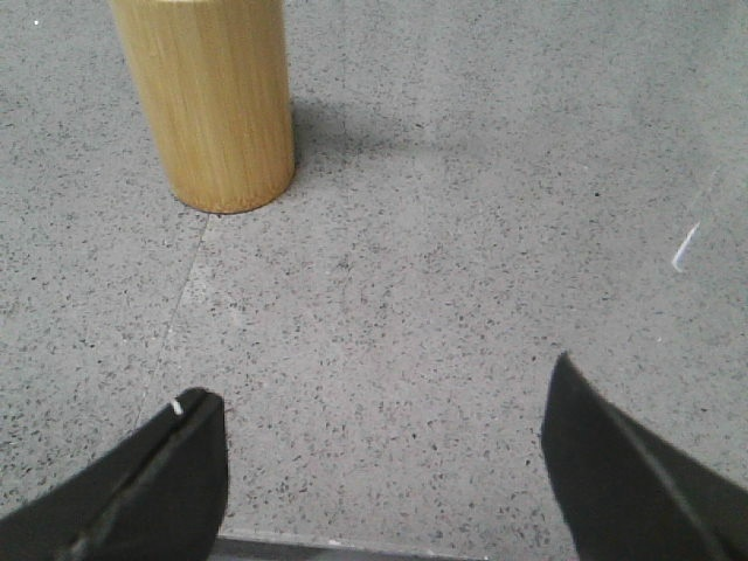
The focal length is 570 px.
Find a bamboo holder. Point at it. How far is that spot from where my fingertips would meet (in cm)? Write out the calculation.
Where the fingertips would meet: pixel (385, 424), depth ≈ 11.7 cm
Bamboo holder: pixel (206, 59), depth ≈ 26.6 cm
Forward = object depth - fingertip depth = 26.6 - 11.7 = 14.9 cm
Right of the fingertips ≈ -7.8 cm
Down from the fingertips ≈ -12.7 cm
Total distance = √(forward² + right² + down²) = √(14.9² + (-7.8)² + (-12.7)²) = 21.1 cm
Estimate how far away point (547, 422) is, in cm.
11.1
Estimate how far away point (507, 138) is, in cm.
39.6
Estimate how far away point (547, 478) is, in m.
0.25
